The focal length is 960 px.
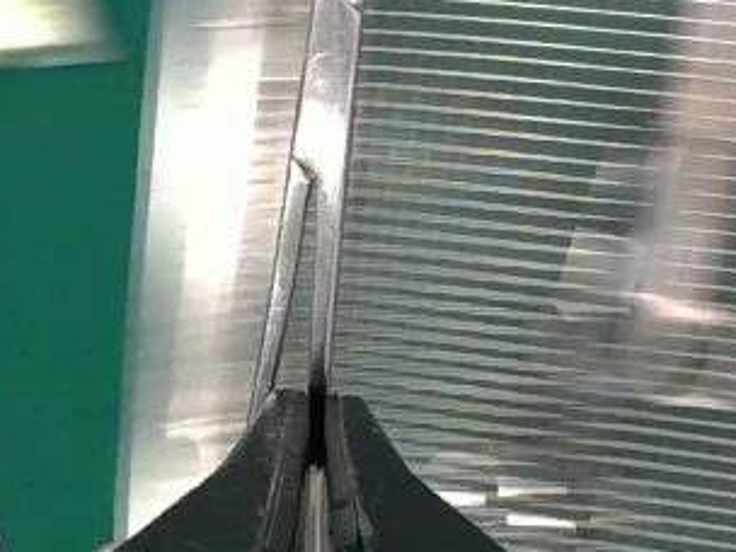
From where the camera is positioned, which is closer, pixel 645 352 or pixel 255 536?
pixel 255 536

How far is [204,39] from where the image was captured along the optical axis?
0.909 feet

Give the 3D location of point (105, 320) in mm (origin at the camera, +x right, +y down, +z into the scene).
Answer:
(-81, 14, 291)

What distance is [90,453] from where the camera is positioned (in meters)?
0.297

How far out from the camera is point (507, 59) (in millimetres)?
269

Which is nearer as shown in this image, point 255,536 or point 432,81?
point 255,536

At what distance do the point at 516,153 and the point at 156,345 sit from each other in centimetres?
12.2

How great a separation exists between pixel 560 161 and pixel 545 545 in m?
0.111

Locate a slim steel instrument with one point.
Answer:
(328, 66)

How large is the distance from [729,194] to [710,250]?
0.016 metres

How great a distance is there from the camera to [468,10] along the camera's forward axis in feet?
0.880

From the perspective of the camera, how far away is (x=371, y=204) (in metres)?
0.277

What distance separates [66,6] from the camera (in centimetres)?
27.6

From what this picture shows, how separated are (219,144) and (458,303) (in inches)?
3.33

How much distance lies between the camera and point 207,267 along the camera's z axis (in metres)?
0.286

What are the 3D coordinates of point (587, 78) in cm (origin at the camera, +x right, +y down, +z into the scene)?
(6.0, -5.5, 26.7)

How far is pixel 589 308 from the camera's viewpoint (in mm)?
273
